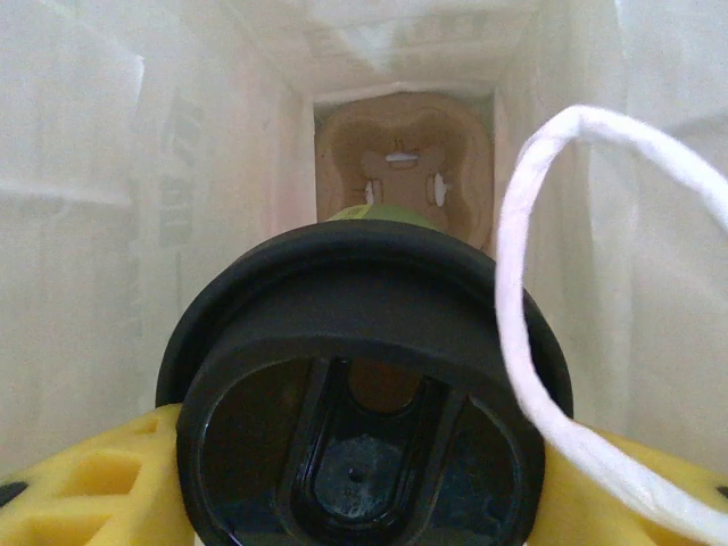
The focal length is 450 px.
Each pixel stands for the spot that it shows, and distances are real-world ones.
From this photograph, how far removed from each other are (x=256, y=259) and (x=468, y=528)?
0.064 meters

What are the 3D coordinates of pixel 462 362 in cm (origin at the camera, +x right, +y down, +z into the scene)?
(1.4, 1.4, 6.9)

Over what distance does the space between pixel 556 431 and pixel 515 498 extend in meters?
0.018

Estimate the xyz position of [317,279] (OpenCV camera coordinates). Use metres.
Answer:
(-0.009, 0.002, 0.081)

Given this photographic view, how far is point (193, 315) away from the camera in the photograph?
8.6 centimetres

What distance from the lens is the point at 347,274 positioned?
0.267 ft

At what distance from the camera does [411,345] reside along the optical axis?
0.068 metres

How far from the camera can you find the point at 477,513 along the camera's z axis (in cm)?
8.1

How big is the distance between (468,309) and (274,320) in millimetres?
35

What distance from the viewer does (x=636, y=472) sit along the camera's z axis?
0.208 ft

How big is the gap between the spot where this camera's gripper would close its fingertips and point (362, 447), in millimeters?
7

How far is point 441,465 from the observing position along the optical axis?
81 millimetres

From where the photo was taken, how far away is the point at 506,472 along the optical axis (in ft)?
0.252

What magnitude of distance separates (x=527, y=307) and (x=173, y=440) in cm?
6.8

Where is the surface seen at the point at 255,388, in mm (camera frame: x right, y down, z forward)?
(-20, 21, 77)

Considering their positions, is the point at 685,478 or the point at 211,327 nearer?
the point at 685,478

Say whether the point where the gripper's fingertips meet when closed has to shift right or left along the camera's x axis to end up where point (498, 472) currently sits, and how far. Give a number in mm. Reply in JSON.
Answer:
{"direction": "right", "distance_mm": 23}

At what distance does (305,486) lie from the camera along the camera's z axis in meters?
0.086

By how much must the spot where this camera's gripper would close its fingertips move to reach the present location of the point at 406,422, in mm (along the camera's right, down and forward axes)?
(7, -6, -8)

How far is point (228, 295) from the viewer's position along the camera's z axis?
3.33 inches

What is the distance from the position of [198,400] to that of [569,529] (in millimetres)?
64
